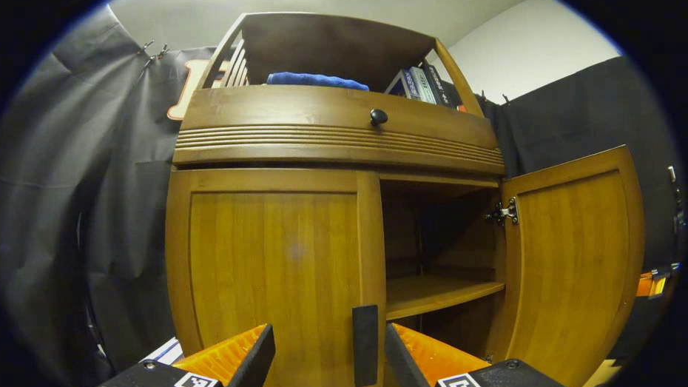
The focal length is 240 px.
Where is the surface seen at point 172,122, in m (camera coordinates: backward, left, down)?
(-0.573, 0.533, -0.275)

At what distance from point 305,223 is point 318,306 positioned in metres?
0.111

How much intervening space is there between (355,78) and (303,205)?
0.650 m

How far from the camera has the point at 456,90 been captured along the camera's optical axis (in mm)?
520

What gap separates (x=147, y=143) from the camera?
518mm

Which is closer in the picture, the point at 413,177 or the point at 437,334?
the point at 413,177

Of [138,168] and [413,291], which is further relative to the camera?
[138,168]

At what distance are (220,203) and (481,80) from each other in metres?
1.818

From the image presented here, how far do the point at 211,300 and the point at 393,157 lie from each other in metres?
0.302

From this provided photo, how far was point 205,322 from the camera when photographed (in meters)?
0.196

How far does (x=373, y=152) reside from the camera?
30.5cm

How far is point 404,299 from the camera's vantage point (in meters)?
0.339

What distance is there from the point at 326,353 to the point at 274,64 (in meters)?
0.818

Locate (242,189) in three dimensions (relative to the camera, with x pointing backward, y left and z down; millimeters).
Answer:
(-251, 115, -7)

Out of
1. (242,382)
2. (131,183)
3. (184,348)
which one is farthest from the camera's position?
(131,183)

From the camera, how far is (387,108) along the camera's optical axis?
341mm

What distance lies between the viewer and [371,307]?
22.6 centimetres

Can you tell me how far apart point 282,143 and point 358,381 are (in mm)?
345

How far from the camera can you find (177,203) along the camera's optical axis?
224mm

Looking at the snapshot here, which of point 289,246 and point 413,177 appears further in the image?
point 413,177

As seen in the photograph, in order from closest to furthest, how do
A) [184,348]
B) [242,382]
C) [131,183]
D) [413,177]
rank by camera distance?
[242,382] → [184,348] → [413,177] → [131,183]

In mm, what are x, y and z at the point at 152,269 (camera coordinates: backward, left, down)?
(-453, 522, 219)

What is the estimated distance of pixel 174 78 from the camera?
0.594 meters
